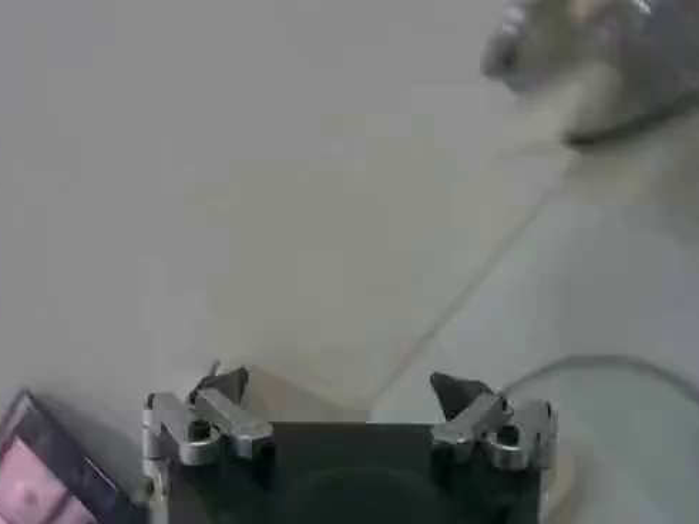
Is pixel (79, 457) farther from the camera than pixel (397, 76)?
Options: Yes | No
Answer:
Yes
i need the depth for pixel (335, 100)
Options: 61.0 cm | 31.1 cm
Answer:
61.0 cm
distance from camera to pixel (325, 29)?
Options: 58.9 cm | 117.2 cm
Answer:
58.9 cm
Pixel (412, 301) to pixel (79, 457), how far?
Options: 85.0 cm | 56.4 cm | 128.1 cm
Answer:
56.4 cm
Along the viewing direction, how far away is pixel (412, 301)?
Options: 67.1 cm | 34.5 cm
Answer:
67.1 cm
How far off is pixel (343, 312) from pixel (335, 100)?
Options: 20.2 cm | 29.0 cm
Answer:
29.0 cm
